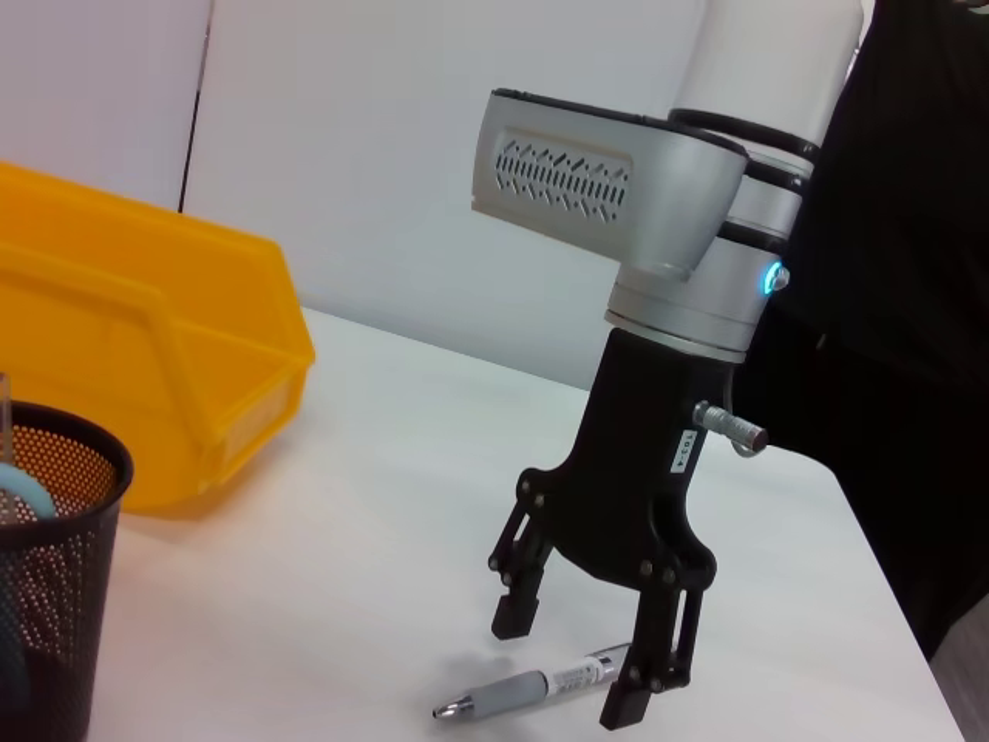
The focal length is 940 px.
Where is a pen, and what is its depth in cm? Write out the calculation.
Position in the image: (533, 685)
Edge pixels: (527, 671), (538, 706)
Span in the image = sqrt((538 - 527)^2 + (706 - 671)^2) = 37 px
Actual span: about 1.4 cm
Distance from the camera = focal length * actual span / span in the image = 940 * 1.4 / 37 = 35.6 cm
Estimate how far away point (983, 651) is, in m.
1.996
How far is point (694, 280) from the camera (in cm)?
30.0
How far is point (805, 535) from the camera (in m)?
0.632
